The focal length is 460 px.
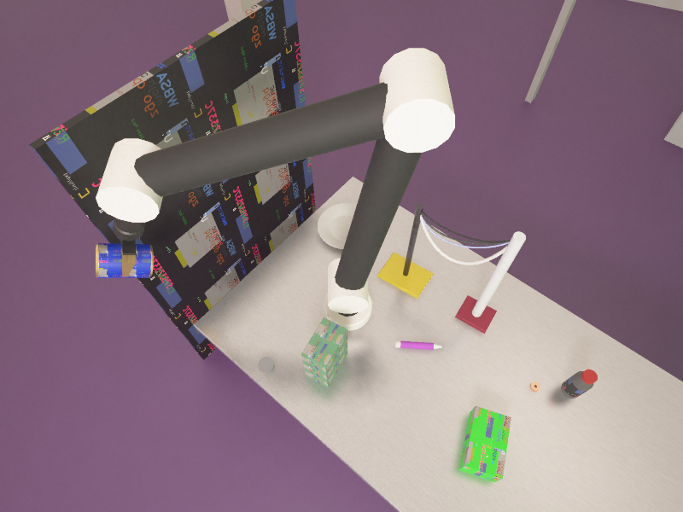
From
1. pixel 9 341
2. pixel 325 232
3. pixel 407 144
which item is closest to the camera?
pixel 407 144

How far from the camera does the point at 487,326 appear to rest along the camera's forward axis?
1185 mm

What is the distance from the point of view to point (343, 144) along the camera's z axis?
67.0 cm

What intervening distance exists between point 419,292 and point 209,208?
2.080 ft

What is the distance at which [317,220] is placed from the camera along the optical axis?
54.53 inches

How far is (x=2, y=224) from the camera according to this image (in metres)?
2.16

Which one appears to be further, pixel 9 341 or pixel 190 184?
pixel 9 341

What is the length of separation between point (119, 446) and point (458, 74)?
250.4 centimetres

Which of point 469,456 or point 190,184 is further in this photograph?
point 469,456

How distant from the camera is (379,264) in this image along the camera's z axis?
130.3cm

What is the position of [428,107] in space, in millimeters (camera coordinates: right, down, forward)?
(111, -190, 593)

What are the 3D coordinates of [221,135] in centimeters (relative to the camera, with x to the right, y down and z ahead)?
(-18.3, -18.4, 70.3)

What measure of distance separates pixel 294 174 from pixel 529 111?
160.1 cm

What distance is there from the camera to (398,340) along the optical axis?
1.17 metres

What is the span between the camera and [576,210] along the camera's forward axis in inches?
85.31

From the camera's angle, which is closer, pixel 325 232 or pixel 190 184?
pixel 190 184

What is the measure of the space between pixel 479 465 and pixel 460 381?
207 millimetres

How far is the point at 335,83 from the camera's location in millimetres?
2664

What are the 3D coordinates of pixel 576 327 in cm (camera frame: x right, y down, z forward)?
(60.9, 18.5, 119.7)

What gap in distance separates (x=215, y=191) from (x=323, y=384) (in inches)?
23.94

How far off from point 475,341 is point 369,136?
719mm

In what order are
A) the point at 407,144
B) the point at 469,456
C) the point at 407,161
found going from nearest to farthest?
the point at 407,144, the point at 407,161, the point at 469,456

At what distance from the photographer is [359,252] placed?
92.3 centimetres
